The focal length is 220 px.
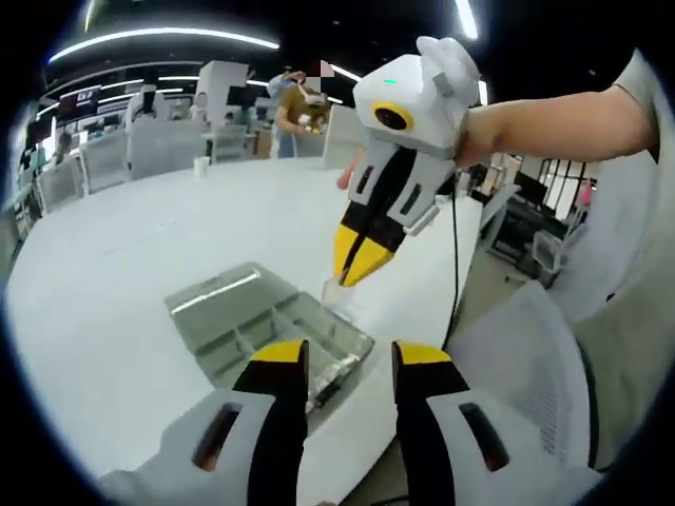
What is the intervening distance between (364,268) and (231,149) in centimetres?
298.1

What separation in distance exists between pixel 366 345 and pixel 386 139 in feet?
0.677

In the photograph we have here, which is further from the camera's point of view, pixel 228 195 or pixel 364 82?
pixel 228 195

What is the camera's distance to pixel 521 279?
90.23 inches

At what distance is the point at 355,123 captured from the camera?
3.986ft

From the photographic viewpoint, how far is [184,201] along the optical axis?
1.749 feet

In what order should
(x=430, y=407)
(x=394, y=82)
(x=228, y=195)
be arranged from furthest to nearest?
(x=228, y=195), (x=394, y=82), (x=430, y=407)

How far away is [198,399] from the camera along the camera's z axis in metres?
0.155

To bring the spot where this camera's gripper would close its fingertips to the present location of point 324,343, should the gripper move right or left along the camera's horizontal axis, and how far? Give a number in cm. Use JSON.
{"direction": "left", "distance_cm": 2.7}

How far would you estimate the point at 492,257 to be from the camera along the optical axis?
2.715 m

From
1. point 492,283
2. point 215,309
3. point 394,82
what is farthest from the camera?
point 492,283

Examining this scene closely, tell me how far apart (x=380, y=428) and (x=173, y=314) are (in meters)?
0.280

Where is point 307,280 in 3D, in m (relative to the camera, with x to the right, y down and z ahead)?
(-0.067, 0.060, 0.370)

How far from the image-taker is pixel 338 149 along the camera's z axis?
1188 millimetres

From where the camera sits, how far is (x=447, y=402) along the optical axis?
0.055m

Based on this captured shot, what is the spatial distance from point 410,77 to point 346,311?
305 millimetres

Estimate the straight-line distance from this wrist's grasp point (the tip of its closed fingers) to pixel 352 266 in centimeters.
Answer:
6.5

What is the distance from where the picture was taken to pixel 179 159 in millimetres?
878

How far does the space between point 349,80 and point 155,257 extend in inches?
206.86

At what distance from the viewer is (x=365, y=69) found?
12.281 ft

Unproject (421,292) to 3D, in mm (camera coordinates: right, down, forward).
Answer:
(141, 90, 403)

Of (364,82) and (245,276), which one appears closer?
(364,82)

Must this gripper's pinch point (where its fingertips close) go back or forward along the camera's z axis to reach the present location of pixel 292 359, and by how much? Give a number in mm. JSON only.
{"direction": "back", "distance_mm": 37}

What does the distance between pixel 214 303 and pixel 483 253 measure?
3272 millimetres

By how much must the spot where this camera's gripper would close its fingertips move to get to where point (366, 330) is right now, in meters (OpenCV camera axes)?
(0.030, 0.071, 0.178)

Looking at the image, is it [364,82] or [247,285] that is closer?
[364,82]

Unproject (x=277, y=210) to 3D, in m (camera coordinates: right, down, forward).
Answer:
(-0.191, -0.097, 0.595)
